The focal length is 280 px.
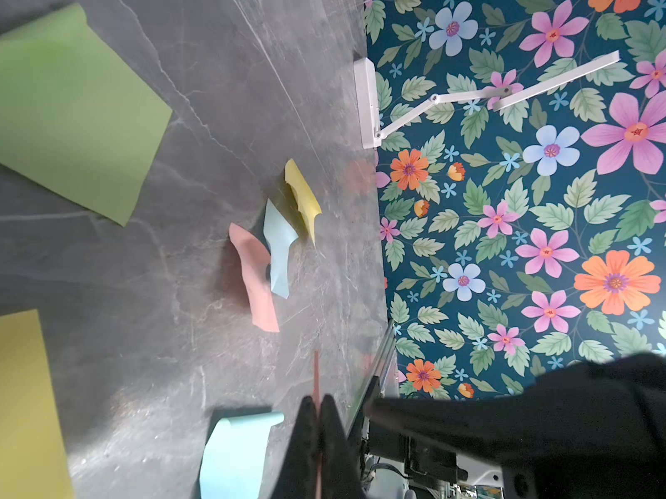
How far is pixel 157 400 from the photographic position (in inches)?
5.90

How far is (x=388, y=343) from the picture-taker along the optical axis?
701 millimetres

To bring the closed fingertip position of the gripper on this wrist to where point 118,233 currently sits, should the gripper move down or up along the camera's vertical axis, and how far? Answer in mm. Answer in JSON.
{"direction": "up", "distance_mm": 59}

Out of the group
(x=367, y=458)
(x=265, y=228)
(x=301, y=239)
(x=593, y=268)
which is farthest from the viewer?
(x=593, y=268)

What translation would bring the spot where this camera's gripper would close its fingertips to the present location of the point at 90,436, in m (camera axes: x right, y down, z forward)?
(-0.106, 0.028, 0.026)

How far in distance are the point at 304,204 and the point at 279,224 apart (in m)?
0.049

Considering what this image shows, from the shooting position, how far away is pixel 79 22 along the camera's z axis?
0.123 metres

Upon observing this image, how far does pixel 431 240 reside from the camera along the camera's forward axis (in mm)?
702

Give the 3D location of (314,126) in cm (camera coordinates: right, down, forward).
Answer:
(-2.5, -14.3, 34.8)

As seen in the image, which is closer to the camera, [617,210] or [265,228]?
[265,228]

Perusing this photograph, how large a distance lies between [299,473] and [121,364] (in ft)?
0.399

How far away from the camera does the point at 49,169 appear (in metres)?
0.111

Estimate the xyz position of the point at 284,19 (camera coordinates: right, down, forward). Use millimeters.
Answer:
(-51, -225, 291)

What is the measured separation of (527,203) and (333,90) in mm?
482

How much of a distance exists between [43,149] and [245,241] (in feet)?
0.407

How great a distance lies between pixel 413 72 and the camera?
63.4 centimetres

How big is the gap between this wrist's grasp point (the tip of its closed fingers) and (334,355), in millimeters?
300

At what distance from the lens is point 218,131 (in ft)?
0.653

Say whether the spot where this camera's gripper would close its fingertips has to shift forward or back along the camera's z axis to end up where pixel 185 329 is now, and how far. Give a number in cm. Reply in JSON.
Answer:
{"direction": "forward", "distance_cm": 7.3}

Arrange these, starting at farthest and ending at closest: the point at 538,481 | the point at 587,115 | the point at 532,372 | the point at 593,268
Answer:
the point at 532,372 > the point at 593,268 > the point at 587,115 > the point at 538,481

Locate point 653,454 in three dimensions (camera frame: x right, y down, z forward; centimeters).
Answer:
(8.2, 4.9, 7.4)

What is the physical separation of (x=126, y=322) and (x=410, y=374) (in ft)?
2.610

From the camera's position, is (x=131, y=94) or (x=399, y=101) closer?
(x=131, y=94)

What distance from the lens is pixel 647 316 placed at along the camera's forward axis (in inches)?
23.02

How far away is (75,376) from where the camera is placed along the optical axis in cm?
11.6

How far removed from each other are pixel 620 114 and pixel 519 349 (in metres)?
0.487

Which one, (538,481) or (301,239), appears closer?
(538,481)
